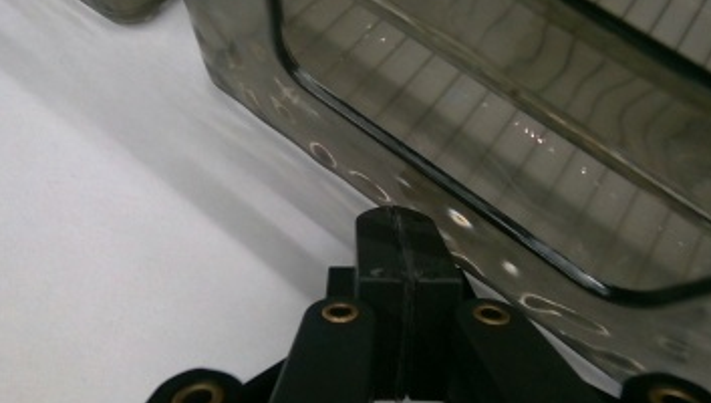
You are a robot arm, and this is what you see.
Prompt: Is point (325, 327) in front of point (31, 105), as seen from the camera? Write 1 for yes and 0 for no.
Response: 1

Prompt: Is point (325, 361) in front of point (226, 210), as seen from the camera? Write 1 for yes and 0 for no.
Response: 1

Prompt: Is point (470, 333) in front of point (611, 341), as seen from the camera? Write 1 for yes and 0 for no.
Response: 1

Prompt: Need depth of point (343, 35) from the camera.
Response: 2.9 inches

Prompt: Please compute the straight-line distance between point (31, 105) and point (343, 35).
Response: 3.8 inches

